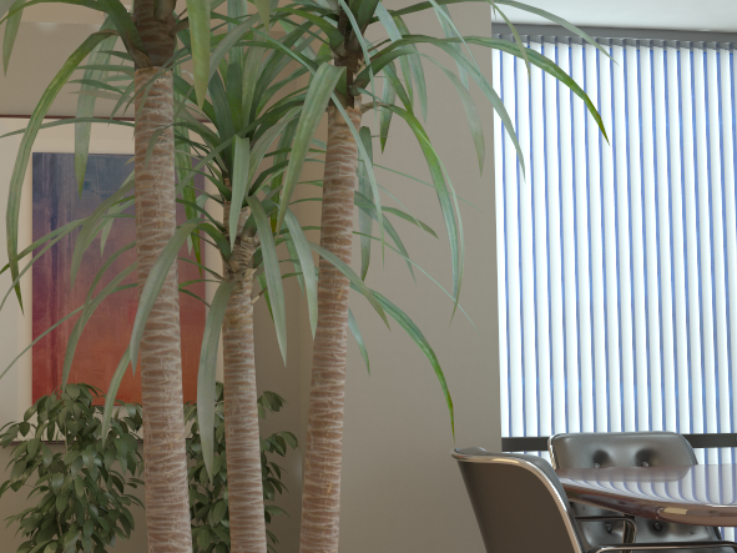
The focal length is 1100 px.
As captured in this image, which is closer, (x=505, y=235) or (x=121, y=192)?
(x=121, y=192)

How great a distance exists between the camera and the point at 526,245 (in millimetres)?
6207

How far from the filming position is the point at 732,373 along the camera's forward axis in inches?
252

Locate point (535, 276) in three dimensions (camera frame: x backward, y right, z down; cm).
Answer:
(-625, 92, 0)

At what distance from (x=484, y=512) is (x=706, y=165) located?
3.87 meters

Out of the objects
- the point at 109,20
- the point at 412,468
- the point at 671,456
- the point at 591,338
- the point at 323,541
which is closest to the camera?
the point at 323,541

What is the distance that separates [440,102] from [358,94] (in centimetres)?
413

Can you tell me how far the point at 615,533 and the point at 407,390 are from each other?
118 centimetres

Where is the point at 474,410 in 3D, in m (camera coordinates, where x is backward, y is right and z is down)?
(-5.24, 0.50, 0.63)

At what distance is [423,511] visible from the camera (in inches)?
202

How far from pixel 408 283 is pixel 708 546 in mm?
2390

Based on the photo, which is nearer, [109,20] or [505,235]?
[109,20]

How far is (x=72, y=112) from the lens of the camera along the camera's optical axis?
5852 millimetres

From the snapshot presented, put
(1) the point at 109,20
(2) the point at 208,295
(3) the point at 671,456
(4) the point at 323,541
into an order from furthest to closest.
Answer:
(2) the point at 208,295 > (3) the point at 671,456 > (1) the point at 109,20 > (4) the point at 323,541

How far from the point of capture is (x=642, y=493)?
3076 millimetres

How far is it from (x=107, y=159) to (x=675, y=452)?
3211 mm

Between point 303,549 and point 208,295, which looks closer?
point 303,549

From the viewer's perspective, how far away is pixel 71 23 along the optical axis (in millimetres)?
5895

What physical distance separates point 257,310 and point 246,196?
4.67 metres

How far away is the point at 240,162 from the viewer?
3.89 feet

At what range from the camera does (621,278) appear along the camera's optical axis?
631 cm

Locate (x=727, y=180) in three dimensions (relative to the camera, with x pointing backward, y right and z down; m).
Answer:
(-6.53, 2.04, -0.54)

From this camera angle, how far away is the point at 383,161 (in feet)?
17.3
